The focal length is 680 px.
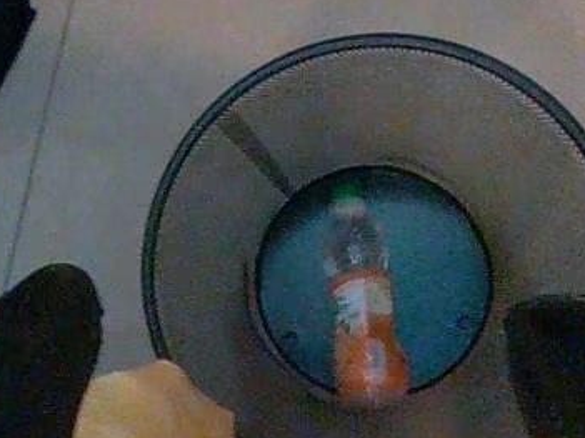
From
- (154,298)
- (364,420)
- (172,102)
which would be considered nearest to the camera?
(154,298)

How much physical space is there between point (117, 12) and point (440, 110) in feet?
1.30

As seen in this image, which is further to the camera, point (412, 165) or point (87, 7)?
point (87, 7)

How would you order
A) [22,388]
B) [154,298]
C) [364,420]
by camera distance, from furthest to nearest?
[364,420] → [154,298] → [22,388]

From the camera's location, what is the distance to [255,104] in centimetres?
41.3

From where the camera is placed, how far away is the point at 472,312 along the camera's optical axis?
0.57m

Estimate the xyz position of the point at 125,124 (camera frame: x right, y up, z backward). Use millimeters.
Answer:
(-166, 94, -671)

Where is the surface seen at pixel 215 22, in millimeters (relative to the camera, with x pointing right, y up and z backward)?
(-75, 190, -666)

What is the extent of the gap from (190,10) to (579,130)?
0.43 metres

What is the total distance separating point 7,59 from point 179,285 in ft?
1.31

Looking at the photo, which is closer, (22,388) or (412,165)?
(22,388)

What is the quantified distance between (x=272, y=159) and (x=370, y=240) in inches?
5.25

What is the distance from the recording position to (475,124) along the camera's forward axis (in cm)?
41.8

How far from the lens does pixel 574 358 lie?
0.08m

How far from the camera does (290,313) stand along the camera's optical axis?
58.3cm

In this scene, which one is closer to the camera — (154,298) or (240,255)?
(154,298)

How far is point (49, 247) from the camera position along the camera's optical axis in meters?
0.67

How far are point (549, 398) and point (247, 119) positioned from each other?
35.0 cm

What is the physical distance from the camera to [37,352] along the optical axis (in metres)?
0.08

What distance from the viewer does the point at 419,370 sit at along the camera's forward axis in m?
0.57

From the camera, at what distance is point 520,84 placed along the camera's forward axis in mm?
354

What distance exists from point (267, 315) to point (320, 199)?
11.1 centimetres

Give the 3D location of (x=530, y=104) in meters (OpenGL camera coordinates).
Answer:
(0.120, 0.058, -0.356)
